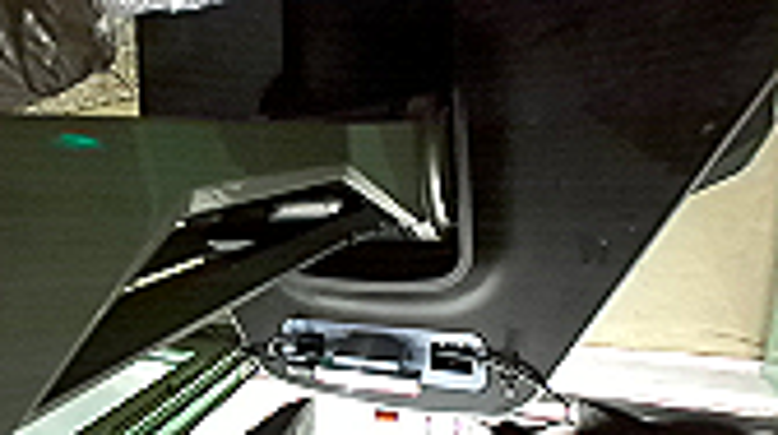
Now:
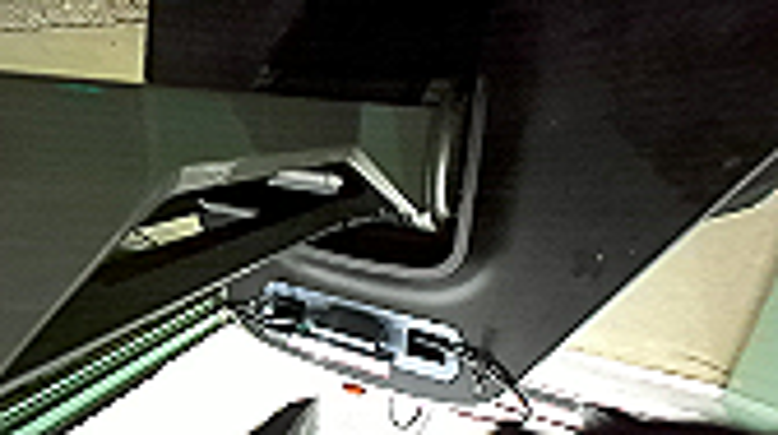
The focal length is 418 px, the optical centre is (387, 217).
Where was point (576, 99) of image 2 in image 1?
[550, 96]
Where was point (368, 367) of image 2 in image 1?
[397, 390]
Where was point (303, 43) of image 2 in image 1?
[288, 90]
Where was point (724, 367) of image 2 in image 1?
[757, 339]
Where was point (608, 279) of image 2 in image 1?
[616, 260]
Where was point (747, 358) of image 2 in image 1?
[776, 325]
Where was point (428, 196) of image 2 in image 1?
[426, 206]
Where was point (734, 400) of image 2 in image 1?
[773, 372]
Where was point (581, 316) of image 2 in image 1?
[597, 301]
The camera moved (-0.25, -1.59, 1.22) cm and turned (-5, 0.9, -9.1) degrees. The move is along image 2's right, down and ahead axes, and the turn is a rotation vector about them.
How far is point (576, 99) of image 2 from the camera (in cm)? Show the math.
Match in image 1: (550, 96)
Lens distortion: small
Corrected for the turn = (550, 96) rotated by (5, -0.9, 9.1) degrees = (567, 84)
Parallax in y = 84 − 99 = -15 px
Pixels from centre = 84 − 217 = -133 px
Depth = (focal length × move down − pixels from centre × move ahead) / parallax = (418 × (-1.59) − (-133) × 1.22) / (-15) = (-664.62 − (-162.26)) / (-15) = -502.36 / (-15) = 33.5 cm
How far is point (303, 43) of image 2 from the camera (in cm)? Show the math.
Match in image 1: (288, 90)
Lens distortion: small
Corrected for the turn = (288, 90) rotated by (5, -0.9, 9.1) degrees = (303, 33)
Parallax in y = 33 − 43 = -10 px
Pixels from centre = 33 − 217 = -184 px
Depth = (focal length × move down − pixels from centre × move ahead) / parallax = (418 × (-1.59) − (-184) × 1.22) / (-10) = (-664.62 − (-224.48)) / (-10) = -440.14 / (-10) = 44.0 cm
